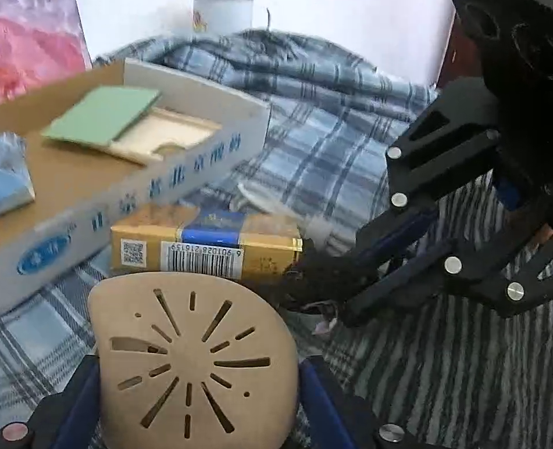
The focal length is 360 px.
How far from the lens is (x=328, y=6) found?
944mm

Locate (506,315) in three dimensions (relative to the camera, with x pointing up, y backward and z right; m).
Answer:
(-0.030, -0.112, 0.089)

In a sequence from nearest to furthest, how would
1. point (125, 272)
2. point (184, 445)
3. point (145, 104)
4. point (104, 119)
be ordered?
point (184, 445)
point (125, 272)
point (104, 119)
point (145, 104)

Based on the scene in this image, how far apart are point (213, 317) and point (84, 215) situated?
8.9 centimetres

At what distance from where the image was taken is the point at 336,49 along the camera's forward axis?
503mm

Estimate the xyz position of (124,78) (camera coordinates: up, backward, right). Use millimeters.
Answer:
(159, -330, -151)

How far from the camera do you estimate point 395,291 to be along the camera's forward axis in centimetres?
13.1

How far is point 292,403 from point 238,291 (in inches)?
1.77

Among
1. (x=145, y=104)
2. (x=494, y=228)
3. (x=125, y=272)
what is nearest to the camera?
(x=125, y=272)

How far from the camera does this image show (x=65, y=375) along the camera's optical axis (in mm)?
125

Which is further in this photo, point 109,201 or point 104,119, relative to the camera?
point 104,119

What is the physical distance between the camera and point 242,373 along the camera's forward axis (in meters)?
0.105

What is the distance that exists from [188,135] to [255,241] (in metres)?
0.172

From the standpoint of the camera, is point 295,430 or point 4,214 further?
point 4,214

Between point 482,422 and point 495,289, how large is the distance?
0.202ft

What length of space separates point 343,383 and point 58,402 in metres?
0.120

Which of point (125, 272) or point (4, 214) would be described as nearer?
point (125, 272)

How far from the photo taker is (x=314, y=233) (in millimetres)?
200

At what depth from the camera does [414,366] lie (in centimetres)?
15.0

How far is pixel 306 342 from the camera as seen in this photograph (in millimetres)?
163

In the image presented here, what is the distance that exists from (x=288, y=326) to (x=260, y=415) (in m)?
0.073

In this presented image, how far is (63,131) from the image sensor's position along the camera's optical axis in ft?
0.798

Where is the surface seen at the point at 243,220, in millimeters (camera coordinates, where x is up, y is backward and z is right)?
(2, -167, -15)
